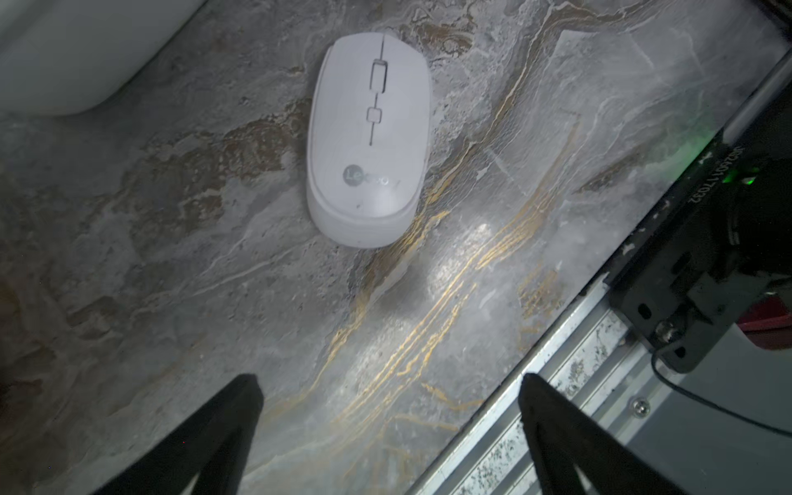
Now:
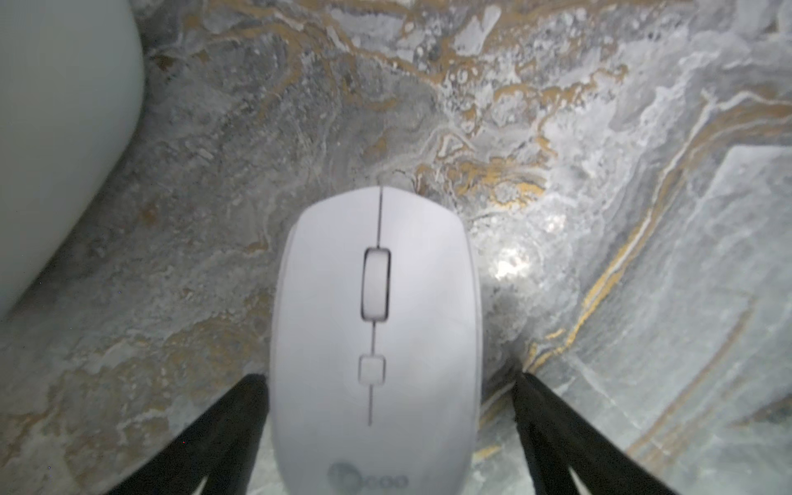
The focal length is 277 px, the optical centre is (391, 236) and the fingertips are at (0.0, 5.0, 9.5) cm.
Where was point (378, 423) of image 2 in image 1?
[375, 145]
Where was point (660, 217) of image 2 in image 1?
[531, 66]
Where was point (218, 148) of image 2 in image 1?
[274, 2]
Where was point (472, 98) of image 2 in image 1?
out of view
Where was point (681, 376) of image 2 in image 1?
[546, 162]
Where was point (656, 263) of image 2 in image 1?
[530, 93]
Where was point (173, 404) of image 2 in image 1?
[226, 185]
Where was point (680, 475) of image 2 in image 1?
[549, 225]
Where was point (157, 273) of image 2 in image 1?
[223, 85]
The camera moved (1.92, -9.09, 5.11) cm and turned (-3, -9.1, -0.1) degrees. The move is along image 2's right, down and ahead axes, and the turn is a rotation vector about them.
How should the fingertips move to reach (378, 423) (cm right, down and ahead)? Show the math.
Same point in image 1: (375, 145)
Lens distortion: small
With the camera's turn undone = (375, 145) rotated by (3, 9.1, 0.1) degrees = (419, 128)
Disparity in y = 128 - 423 = -295 px
Pixels from centre = 128 - 236 = -108 px
Depth = (focal length · move down - pixels from centre · move ahead) / disparity = (277 · (-9.09) - (-108) · 5.11) / (-295) = (-2517.93 - (-551.88)) / (-295) = -1966.05 / (-295) = 6.7 cm
Right of the camera ≈ -0.3 cm
Down from the camera ≈ 4.2 cm
Offset = (right, down, depth) - fingertips = (-0.3, 4.2, 6.7) - (0.0, 5.0, 9.5) = (-0.3, -0.8, -2.8) cm
Between the fingers? no
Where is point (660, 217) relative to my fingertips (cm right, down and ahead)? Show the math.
Same point in image 1: (531, 66)
Lens distortion: small, but non-square pixels can throw off triangulation
Depth ≈ 8.4 cm
Right of the camera = (x - centre x) · depth / focal length = (660 - 391) · 8.4 / 277 = 8.2 cm
Down from the camera = (y - centre y) · depth / focal length = (217 - 236) · 8.4 / 277 = -0.6 cm
Offset = (right, down, depth) - fingertips = (8.2, -0.6, 8.4) - (0.0, 5.0, 9.5) = (8.2, -5.6, -1.1) cm
Between the fingers? no
